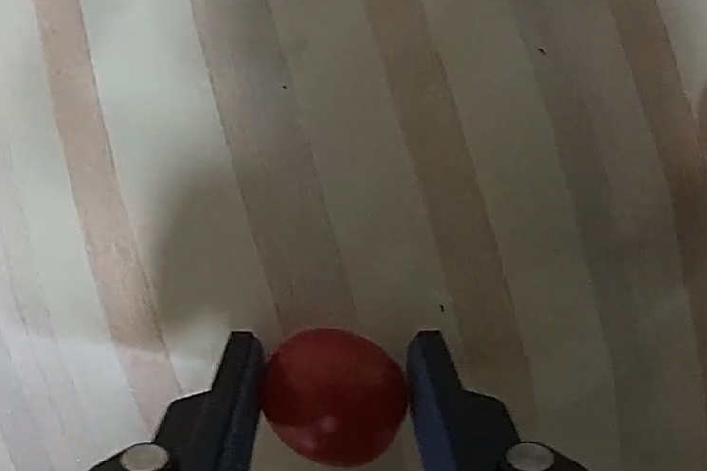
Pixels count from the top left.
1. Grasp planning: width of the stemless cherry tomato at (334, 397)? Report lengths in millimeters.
29 millimeters
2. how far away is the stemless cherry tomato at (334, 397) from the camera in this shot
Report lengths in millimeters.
107 millimeters
